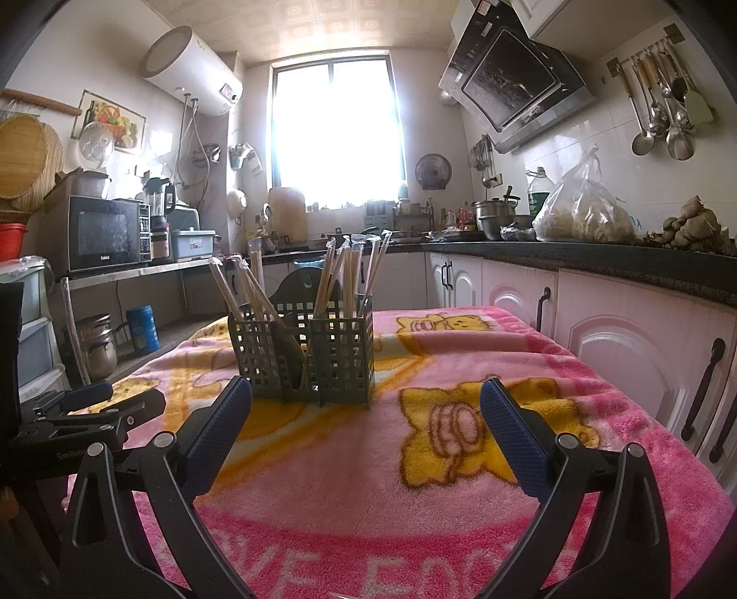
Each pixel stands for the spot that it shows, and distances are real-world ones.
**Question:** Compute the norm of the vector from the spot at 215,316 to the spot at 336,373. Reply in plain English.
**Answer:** About 154.9 cm.

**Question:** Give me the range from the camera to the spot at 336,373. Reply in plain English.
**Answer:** I'd estimate 32.0 cm.

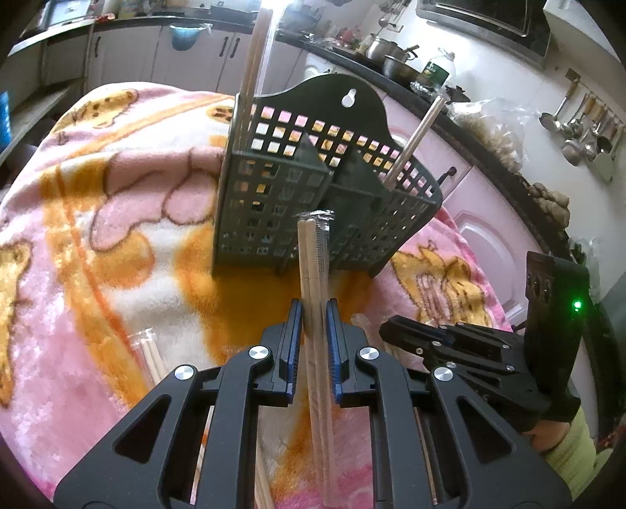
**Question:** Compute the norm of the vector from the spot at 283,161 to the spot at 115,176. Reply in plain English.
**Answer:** About 20.4 cm.

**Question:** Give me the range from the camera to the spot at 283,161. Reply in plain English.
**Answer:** I'd estimate 12.8 cm.

